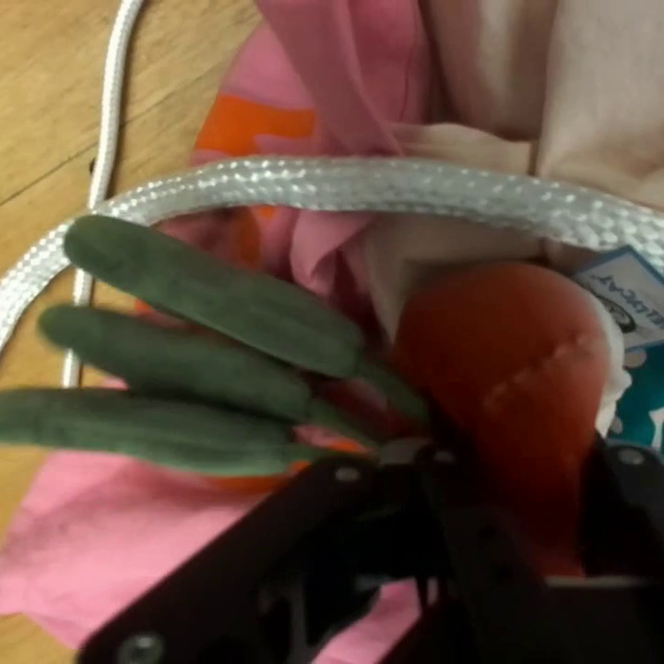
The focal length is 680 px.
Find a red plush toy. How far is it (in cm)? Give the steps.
Pixel: (506, 337)
Opposite edges: (470, 450), (608, 353)
Size in pixels = √((608 - 470)² + (450 - 353)²) = 169 px
Actual size ≈ 3.4 cm
Distance from the camera = focal length · actual size / size in pixels = 680 · 3.4 / 169 = 13.7 cm
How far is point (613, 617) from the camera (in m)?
0.090
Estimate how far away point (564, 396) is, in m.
0.128
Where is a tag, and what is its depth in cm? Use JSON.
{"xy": [640, 304], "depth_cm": 16.4}
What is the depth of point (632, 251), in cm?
15.2
